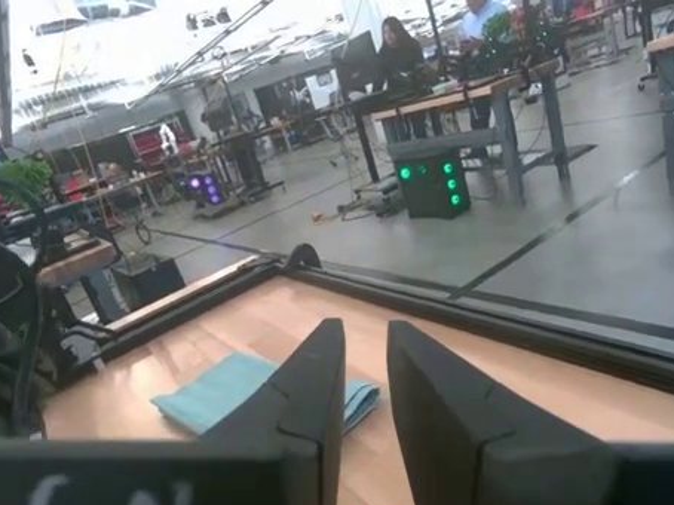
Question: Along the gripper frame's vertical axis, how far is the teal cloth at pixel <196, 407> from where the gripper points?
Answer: down by 24.3 cm

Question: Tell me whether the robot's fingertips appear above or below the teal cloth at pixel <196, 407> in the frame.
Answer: above

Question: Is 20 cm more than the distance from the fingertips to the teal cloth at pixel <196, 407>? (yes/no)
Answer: no

